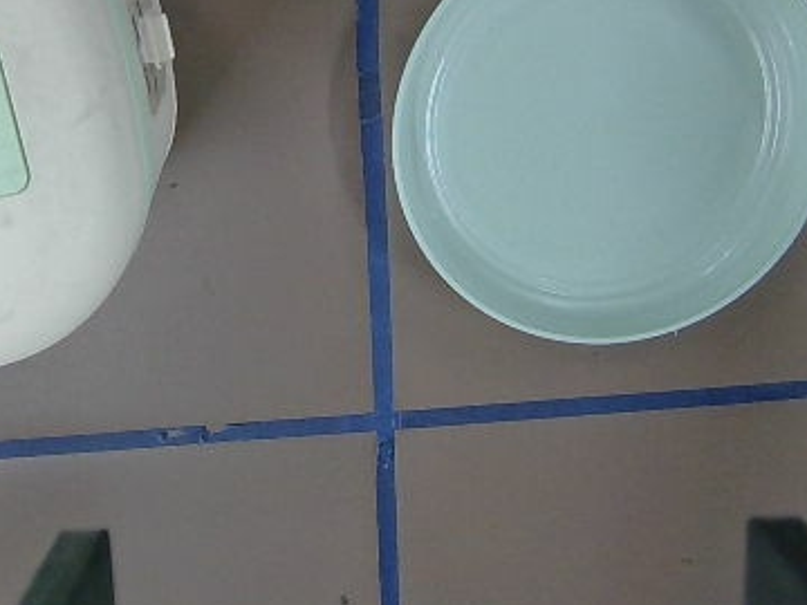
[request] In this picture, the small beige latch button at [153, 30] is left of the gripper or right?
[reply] Left.
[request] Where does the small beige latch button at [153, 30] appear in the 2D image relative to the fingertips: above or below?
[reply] Above.
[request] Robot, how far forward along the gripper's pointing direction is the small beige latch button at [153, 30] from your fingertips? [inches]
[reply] 8.6 inches.
